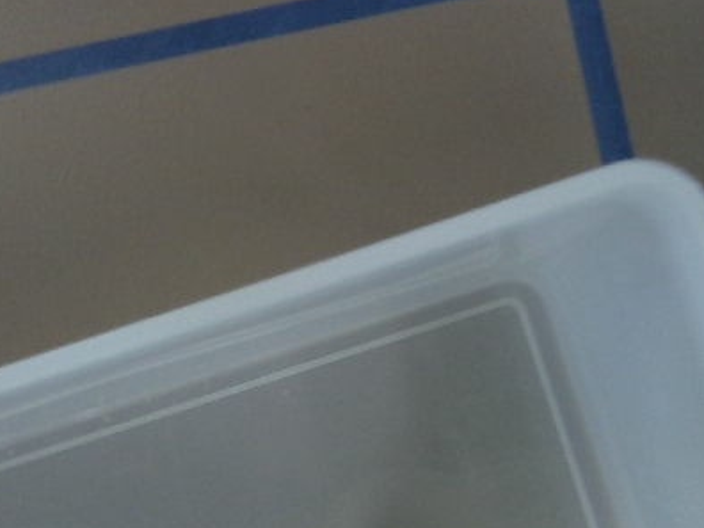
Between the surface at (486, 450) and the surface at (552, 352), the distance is 3.8 centimeters.
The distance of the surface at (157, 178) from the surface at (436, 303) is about 9.9 centimeters.
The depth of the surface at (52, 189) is 26.5 centimeters.
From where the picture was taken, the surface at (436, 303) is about 27.0 centimeters away.
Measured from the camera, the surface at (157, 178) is 26.6 centimeters away.
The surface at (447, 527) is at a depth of 26.3 centimeters.
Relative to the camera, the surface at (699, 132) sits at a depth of 27.6 centimeters.
